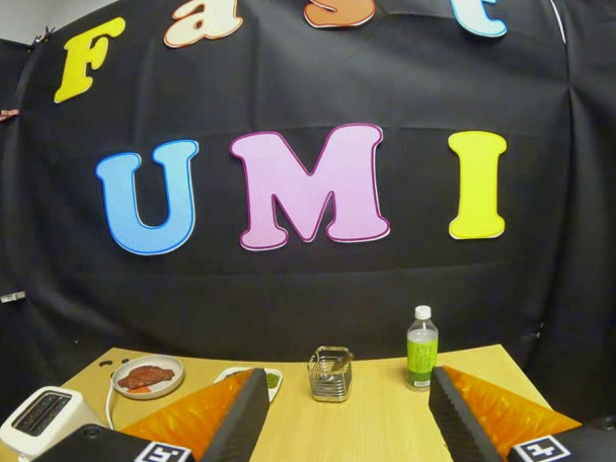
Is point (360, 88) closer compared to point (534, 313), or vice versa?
point (360, 88)

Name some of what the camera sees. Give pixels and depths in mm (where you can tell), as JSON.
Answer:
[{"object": "desk", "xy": [342, 455], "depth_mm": 430}, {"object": "toaster", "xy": [45, 419]}]

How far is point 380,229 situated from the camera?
80.2 centimetres

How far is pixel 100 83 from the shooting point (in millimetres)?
809

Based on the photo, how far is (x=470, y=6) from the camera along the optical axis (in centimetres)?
71.7

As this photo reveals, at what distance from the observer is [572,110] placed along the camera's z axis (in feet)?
2.433

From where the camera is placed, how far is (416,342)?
1.878 ft

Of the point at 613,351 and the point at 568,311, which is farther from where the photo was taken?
the point at 568,311

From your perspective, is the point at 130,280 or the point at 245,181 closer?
the point at 245,181

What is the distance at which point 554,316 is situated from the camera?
83.0 centimetres

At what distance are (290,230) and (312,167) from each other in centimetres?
18.4

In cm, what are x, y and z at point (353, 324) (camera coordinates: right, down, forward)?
(11.5, 28.3, 83.8)

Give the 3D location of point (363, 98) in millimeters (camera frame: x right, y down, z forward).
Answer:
(130, -385, 771)

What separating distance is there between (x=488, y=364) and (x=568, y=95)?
98.1 centimetres

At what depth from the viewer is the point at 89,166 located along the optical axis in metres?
0.833

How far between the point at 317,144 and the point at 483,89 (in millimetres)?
507

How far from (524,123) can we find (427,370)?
0.809 meters

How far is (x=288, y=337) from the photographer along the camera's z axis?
855mm
